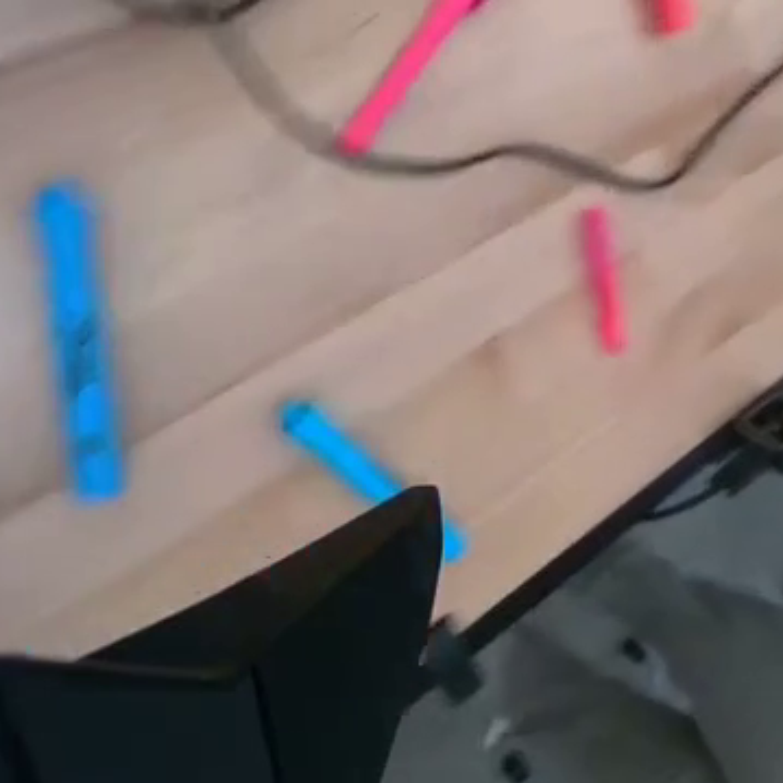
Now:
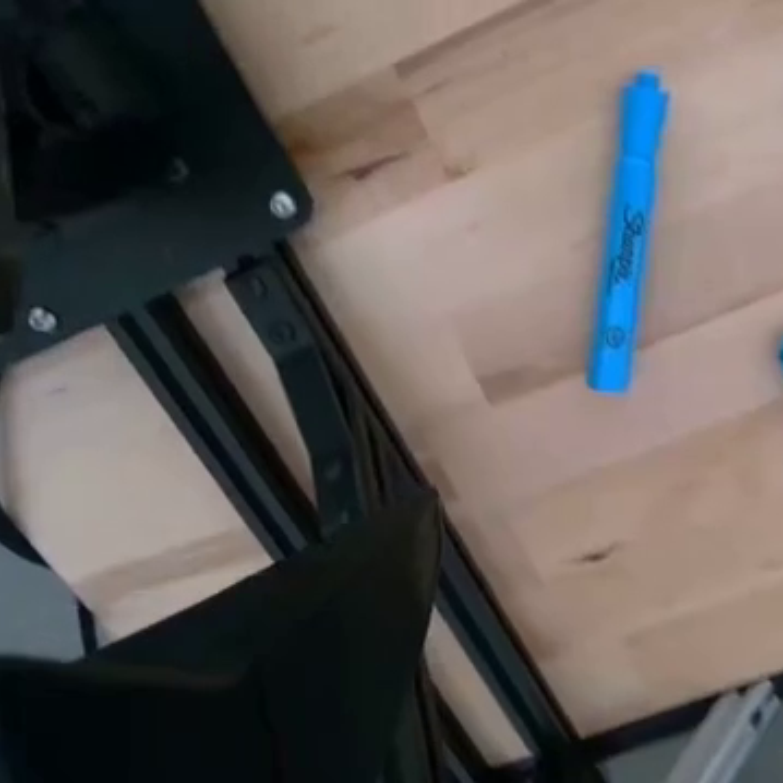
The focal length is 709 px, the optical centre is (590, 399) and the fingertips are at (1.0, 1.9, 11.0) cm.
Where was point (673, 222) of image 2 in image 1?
[133, 318]
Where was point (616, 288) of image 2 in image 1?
[81, 396]
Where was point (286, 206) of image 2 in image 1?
out of view
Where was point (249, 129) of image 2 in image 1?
out of view
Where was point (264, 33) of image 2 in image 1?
out of view
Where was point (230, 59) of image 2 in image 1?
out of view
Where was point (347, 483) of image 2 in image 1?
out of view
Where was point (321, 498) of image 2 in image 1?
out of view
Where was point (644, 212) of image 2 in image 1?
[91, 318]
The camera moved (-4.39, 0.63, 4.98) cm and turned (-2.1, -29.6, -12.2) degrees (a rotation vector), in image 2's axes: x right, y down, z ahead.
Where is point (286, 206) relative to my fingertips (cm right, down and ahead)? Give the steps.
In image 1: out of view, so can't triangulate
Depth: about 25.1 cm
Right of the camera = (x - centre x) * depth / focal length = (286 - 590) * 25.1 / 709 = -10.8 cm
Down from the camera = (y - centre y) * depth / focal length = (206 - 399) * 25.1 / 709 = -6.8 cm
Offset = (right, down, depth) - fingertips = (-10.8, -6.8, 25.1) - (1.0, 1.9, 11.0) = (-11.8, -8.7, 14.1) cm
Between the fingers? no
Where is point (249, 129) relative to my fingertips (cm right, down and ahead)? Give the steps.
In image 1: out of view, so can't triangulate
Depth: about 24.3 cm
Right of the camera = (x - centre x) * depth / focal length = (249 - 590) * 24.3 / 709 = -11.7 cm
Down from the camera = (y - centre y) * depth / focal length = (129 - 399) * 24.3 / 709 = -9.3 cm
Offset = (right, down, depth) - fingertips = (-11.7, -9.3, 24.3) - (1.0, 1.9, 11.0) = (-12.7, -11.2, 13.3) cm
Between the fingers? no
